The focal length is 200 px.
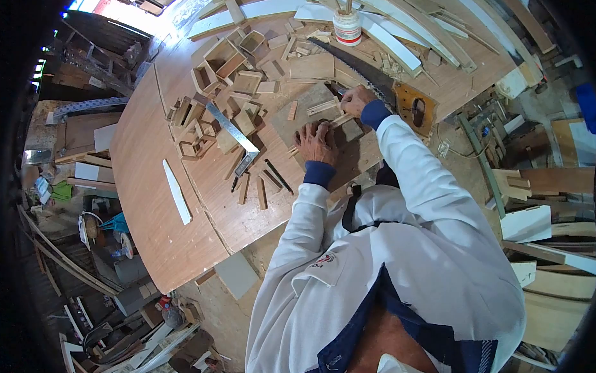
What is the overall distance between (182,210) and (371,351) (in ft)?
2.631

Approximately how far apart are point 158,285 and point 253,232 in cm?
86.2

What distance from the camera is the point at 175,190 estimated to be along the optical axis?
2.354ft

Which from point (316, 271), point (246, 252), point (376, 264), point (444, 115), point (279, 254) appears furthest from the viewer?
point (246, 252)

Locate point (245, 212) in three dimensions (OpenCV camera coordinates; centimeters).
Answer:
(-17.0, 8.2, 62.2)

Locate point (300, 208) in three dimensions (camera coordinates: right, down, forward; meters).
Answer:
(0.006, 0.047, 0.428)

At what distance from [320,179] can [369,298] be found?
323mm

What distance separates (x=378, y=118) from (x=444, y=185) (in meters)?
0.183

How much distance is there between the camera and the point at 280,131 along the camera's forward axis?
0.529m

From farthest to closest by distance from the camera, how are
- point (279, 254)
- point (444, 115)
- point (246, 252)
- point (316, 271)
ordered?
point (246, 252), point (444, 115), point (279, 254), point (316, 271)

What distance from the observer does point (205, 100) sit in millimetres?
643

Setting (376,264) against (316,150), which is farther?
(316,150)

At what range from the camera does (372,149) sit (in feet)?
1.633

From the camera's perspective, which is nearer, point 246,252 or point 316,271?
point 316,271

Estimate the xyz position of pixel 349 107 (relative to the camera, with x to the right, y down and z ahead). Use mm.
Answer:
(111, -173, 393)

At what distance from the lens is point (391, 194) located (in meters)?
0.455

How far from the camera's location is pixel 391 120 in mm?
332

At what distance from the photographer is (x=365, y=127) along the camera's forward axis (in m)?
0.499

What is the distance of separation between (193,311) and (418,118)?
2714 millimetres

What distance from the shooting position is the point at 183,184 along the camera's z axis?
27.82 inches

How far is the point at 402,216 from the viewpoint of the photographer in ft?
1.273

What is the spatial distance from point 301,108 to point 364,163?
8.91 inches
